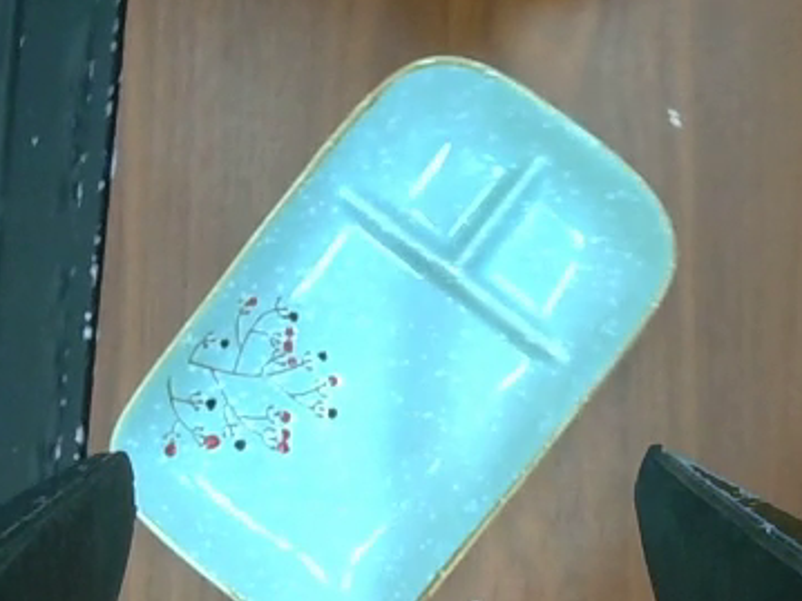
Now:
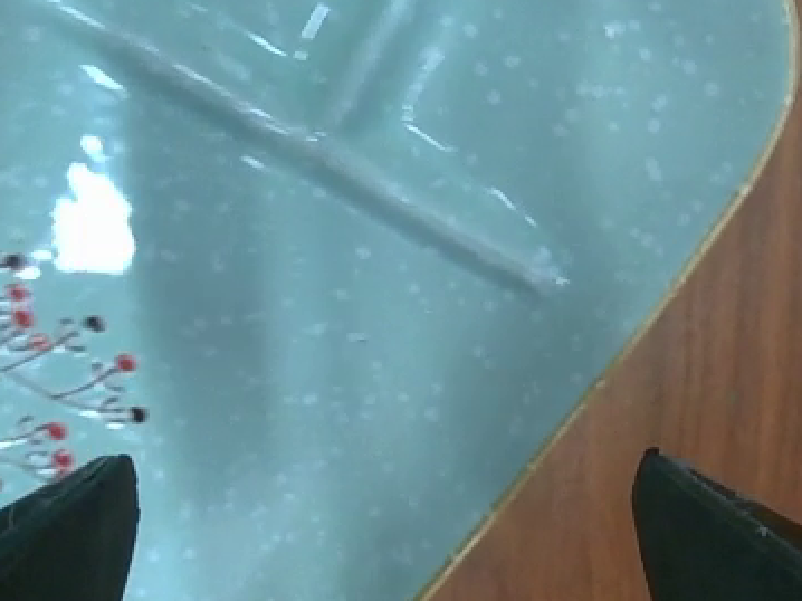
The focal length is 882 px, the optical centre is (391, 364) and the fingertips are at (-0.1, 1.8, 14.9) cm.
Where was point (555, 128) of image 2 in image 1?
[565, 283]
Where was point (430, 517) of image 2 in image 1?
[488, 486]
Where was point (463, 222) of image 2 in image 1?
[519, 320]
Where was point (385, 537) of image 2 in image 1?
[459, 501]
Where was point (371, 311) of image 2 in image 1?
[467, 366]
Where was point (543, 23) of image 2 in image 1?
[560, 235]
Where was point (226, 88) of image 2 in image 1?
[414, 243]
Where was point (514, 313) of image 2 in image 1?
[542, 373]
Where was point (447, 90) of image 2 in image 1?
[514, 258]
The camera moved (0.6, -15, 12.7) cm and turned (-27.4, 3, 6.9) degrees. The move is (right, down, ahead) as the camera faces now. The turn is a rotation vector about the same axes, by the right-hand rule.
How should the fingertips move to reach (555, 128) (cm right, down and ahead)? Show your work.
Match in image 1: (565, 283)
Lens distortion: small
With the camera's turn undone = (565, 283) rotated by (27.4, -3, -6.9) degrees = (503, -220)
Disparity in y = -220 - 128 = -348 px
Pixels from centre = -220 - 364 = -584 px
Depth = (focal length * move down - pixels from centre * move ahead) / disparity = (882 * (-15) - (-584) * 12.7) / (-348) = (-13230 - (-7416.8)) / (-348) = -5813.2 / (-348) = 16.7 cm
Right of the camera = (x - centre x) * depth / focal length = (555 - 391) * 16.7 / 882 = 3.1 cm
Down from the camera = (y - centre y) * depth / focal length = (128 - 364) * 16.7 / 882 = -4.5 cm
From the fingertips = (right, down, depth) - fingertips = (3.1, -4.5, 16.7) - (-0.1, 1.8, 14.9) = (3.2, -6.3, 1.8) cm
Is that point where the fingertips would close? no
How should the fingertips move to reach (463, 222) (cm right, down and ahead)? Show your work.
Match in image 1: (519, 320)
Lens distortion: small
With the camera's turn undone = (519, 320) rotated by (27.4, -3, -6.9) degrees = (452, -163)
Disparity in y = -163 - 222 = -385 px
Pixels from centre = -163 - 364 = -527 px
Depth = (focal length * move down - pixels from centre * move ahead) / disparity = (882 * (-15) - (-527) * 12.7) / (-385) = (-13230 - (-6692.9)) / (-385) = -6537.1 / (-385) = 17.0 cm
Right of the camera = (x - centre x) * depth / focal length = (463 - 391) * 17.0 / 882 = 1.4 cm
Down from the camera = (y - centre y) * depth / focal length = (222 - 364) * 17.0 / 882 = -2.7 cm
From the fingertips = (right, down, depth) - fingertips = (1.4, -2.7, 17.0) - (-0.1, 1.8, 14.9) = (1.5, -4.5, 2.1) cm
Is that point where the fingertips would close? no
